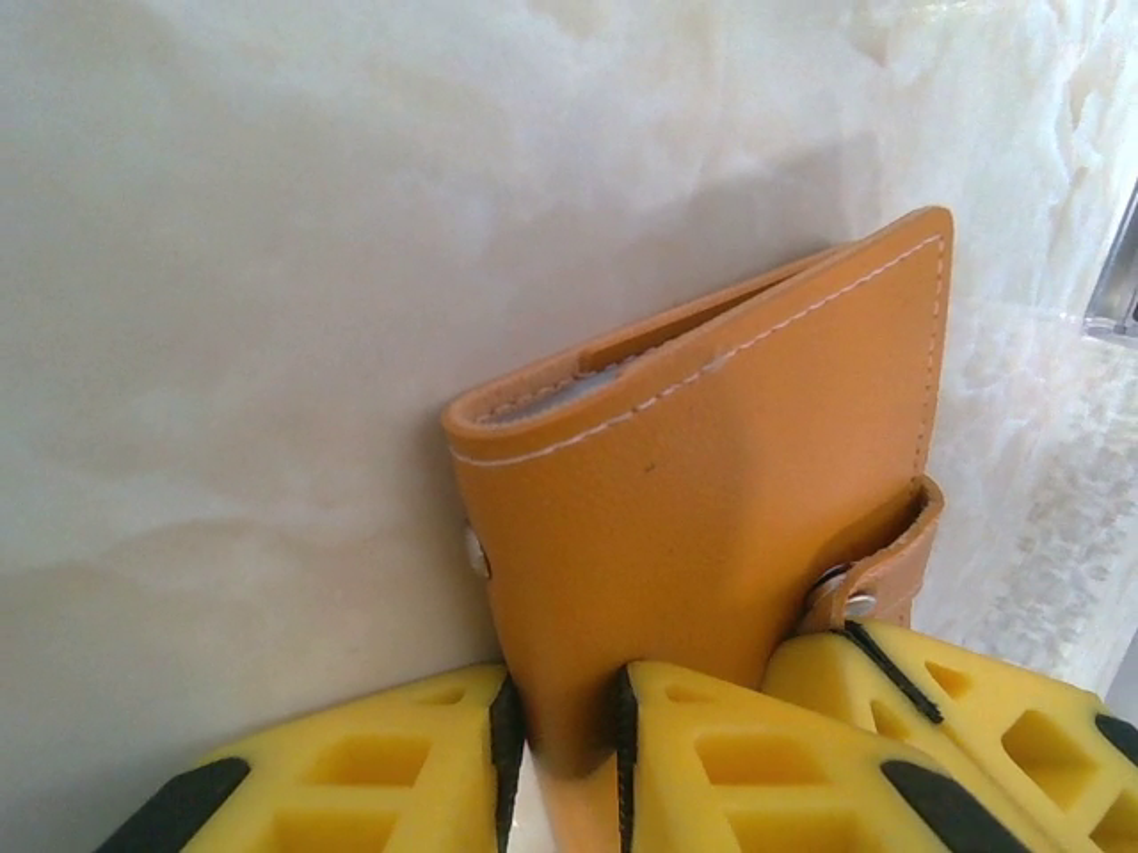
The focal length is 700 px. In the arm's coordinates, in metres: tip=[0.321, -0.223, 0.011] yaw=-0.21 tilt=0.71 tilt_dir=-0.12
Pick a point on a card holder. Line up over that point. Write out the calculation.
Card holder: pixel (712, 516)
Going straight down, the gripper lands at: (563, 687)
Error right in the picture: about 0.013 m
Error up in the picture: about 0.026 m
Picture right, in the arm's axes = (cos(yaw), sin(yaw)) = (cos(-0.21), sin(-0.21)) = (0.978, -0.208)
Picture up, in the arm's axes = (-sin(yaw), cos(yaw)) = (0.208, 0.978)
Move = error right * picture right + error up * picture up = 0.013 * (0.978, -0.208) + 0.026 * (0.208, 0.978) = (0.018, 0.023) m
Goal = tip + move = (0.321, -0.223) + (0.018, 0.023) = (0.339, -0.200) m
Distance to move = sqrt(0.018^2 + 0.023^2) = 0.029 m
Lined up already (within 0.02 m)? 0.029 >= 0.02, so no
